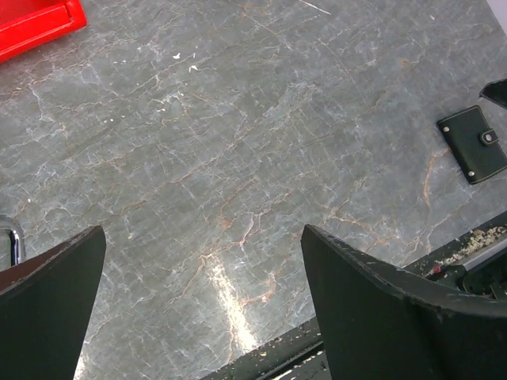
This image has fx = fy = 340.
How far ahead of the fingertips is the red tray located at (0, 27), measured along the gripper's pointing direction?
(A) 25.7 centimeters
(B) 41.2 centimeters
A
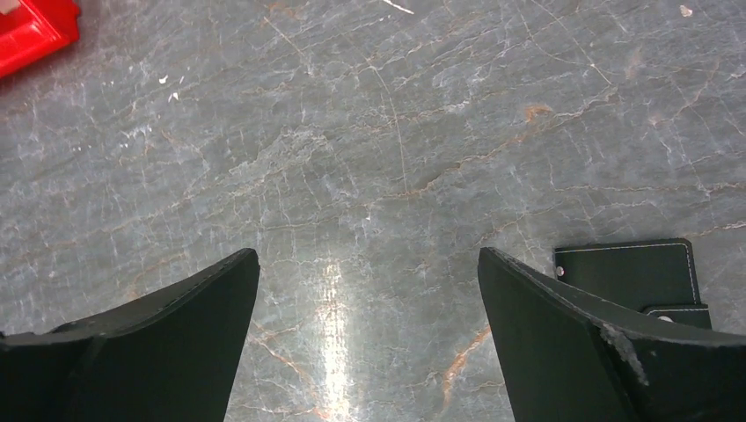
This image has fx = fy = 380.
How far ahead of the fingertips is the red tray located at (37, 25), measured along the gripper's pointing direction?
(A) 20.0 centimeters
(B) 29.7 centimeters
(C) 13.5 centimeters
B
